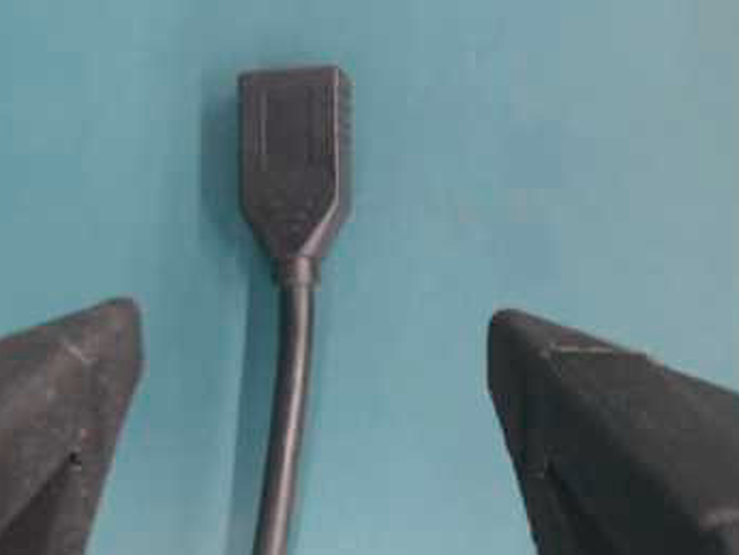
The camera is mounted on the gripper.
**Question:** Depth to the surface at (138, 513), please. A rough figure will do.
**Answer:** 22 cm

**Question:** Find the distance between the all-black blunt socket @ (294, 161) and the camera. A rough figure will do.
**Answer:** 21 cm

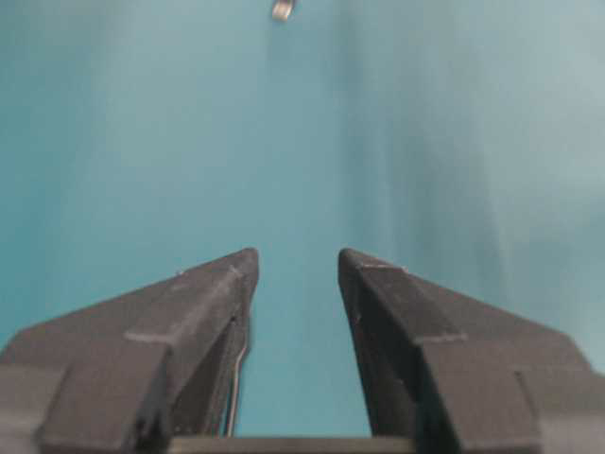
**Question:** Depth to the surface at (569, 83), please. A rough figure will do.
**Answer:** 43 cm

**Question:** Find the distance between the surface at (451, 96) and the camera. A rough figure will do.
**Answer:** 43 cm

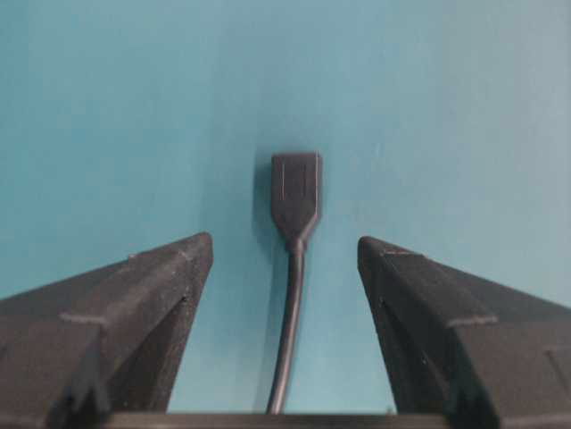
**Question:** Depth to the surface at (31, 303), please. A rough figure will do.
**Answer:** 9 cm

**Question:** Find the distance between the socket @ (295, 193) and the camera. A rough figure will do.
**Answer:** 19 cm

